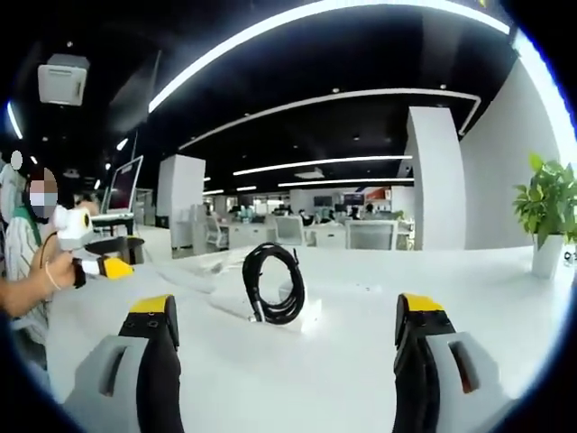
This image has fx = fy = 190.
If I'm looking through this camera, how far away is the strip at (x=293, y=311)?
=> ~0.223 meters.
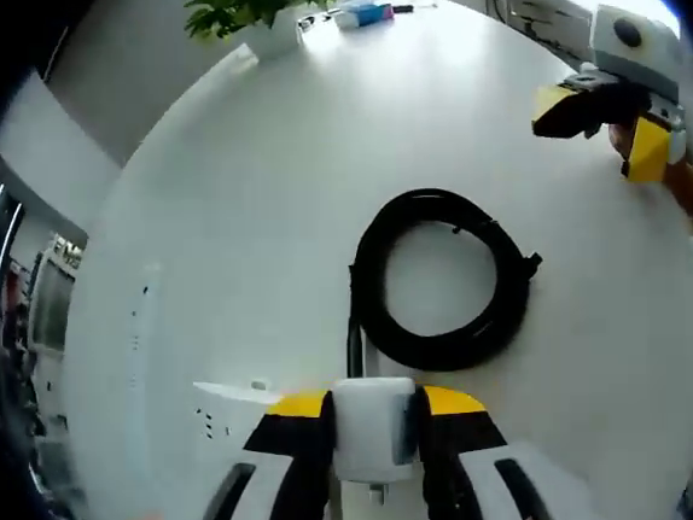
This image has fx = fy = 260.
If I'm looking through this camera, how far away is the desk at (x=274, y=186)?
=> ~0.216 meters.
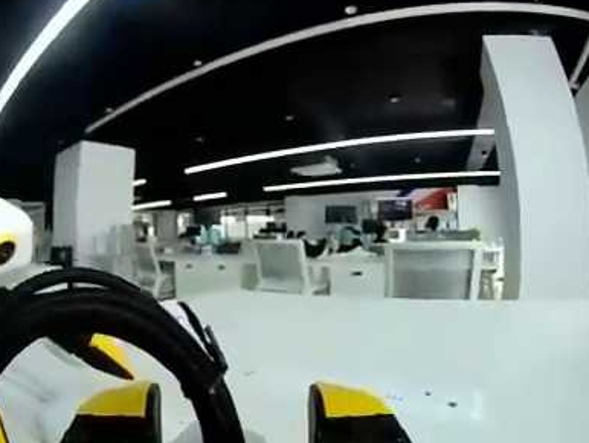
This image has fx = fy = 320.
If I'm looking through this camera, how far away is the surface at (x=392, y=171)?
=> ~5.280 meters.
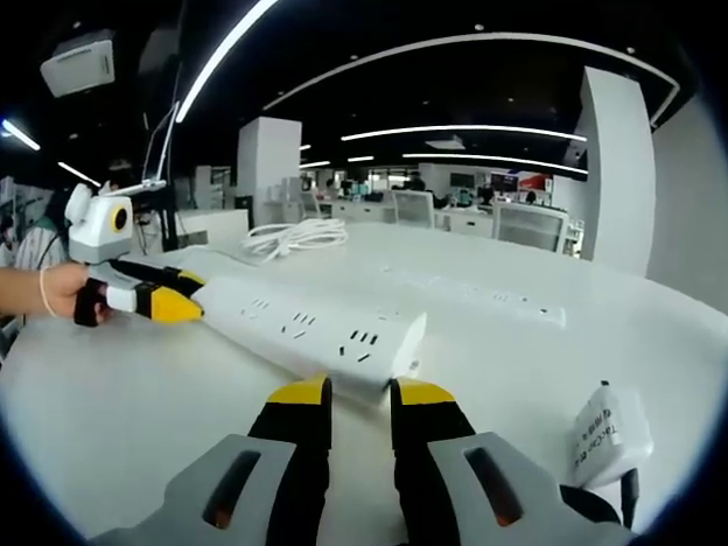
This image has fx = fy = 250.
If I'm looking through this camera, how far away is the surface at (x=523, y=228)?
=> ~1.167 meters.
